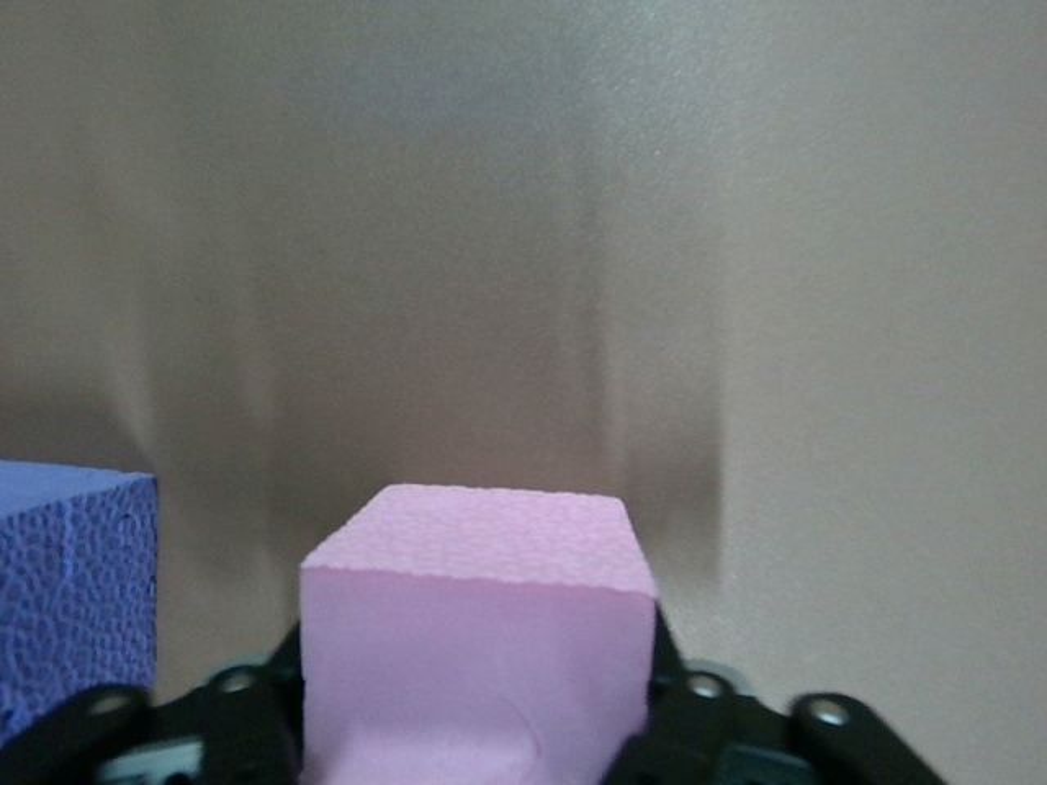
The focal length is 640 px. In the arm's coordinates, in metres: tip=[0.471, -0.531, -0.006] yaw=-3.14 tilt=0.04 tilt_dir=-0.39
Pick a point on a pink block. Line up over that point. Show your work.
Pink block: pixel (478, 622)
Spot straight below the gripper: (489, 634)
Gap right in the picture ≈ 0.005 m
Gap up in the picture ≈ 0.031 m
Picture right, in the arm's axes = (cos(yaw), sin(yaw)) = (cos(-3.14), sin(-3.14)) = (-1.000, -0.002)
Picture up, in the arm's axes = (-sin(yaw), cos(yaw)) = (0.002, -1.000)
Move = gap right * picture right + gap up * picture up = 0.005 * (-1.000, -0.002) + 0.031 * (0.002, -1.000) = (-0.005, -0.031) m
Goal = tip + move = (0.471, -0.531) + (-0.005, -0.031) = (0.466, -0.562) m
Distance to move = sqrt((-0.005)^2 + (-0.031)^2) = 0.031 m
Lined up already (within 0.02 m)? 0.031 >= 0.02, so no
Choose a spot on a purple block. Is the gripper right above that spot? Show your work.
Purple block: pixel (77, 527)
Spot straight below the gripper: (489, 634)
Gap right in the picture ≈ -0.090 m
Gap up in the picture ≈ 0.036 m
Picture right, in the arm's axes = (cos(yaw), sin(yaw)) = (cos(-3.14), sin(-3.14)) = (-1.000, -0.002)
Picture up, in the arm's axes = (-sin(yaw), cos(yaw)) = (0.002, -1.000)
Move = gap right * picture right + gap up * picture up = -0.090 * (-1.000, -0.002) + 0.036 * (0.002, -1.000) = (0.090, -0.036) m
Goal = tip + move = (0.471, -0.531) + (0.090, -0.036) = (0.561, -0.567) m
Distance to move = sqrt(0.090^2 + (-0.036)^2) = 0.097 m
Lined up (within 0.02 m)? 0.097 >= 0.02, so no
